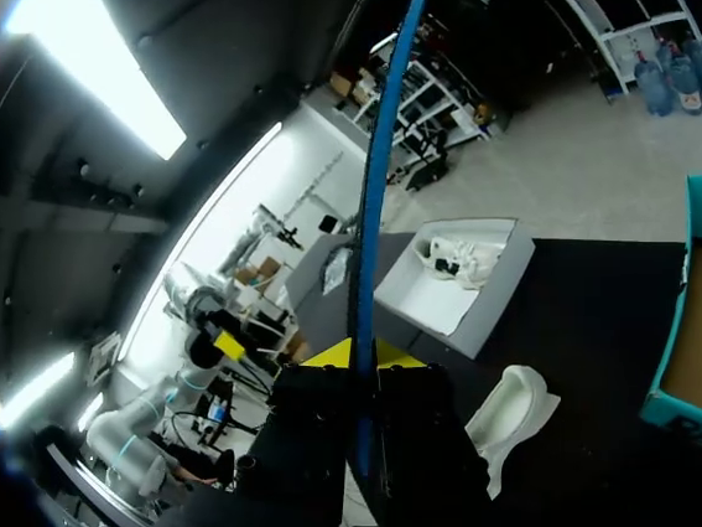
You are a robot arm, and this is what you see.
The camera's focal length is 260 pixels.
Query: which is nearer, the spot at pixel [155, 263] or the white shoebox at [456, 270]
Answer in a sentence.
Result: Of the spot at pixel [155, 263] and the white shoebox at [456, 270], the one in front from the camera's view is the white shoebox at [456, 270].
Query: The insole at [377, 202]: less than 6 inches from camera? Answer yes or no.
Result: Yes.
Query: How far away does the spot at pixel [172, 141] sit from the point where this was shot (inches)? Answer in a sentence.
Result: From the viewpoint of this photo, the spot at pixel [172, 141] is 68.4 inches away.
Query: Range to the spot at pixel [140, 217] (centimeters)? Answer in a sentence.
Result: The distance between the lens and the spot at pixel [140, 217] is 292.8 centimeters.
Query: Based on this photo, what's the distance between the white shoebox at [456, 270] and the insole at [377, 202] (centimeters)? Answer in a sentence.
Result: The direct distance between the white shoebox at [456, 270] and the insole at [377, 202] works out to 58.4 centimeters.
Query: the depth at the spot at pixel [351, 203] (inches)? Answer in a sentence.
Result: The estimated depth of the spot at pixel [351, 203] from the camera is 191.3 inches.
